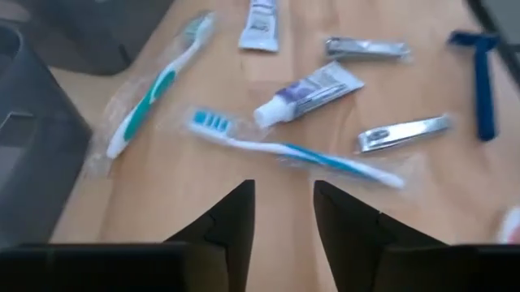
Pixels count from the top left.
| depth to the teal-and-white toothbrush located at (153, 88) | 0.213 meters |
| the dark blue razor located at (481, 77) distance from viewpoint | 0.224 meters |
| the small soft white tube located at (309, 93) - width | 0.026 meters |
| depth of the small soft white tube located at (309, 93) | 0.203 meters |
| camera range to the blue-and-white toothbrush located at (292, 151) | 0.186 meters |
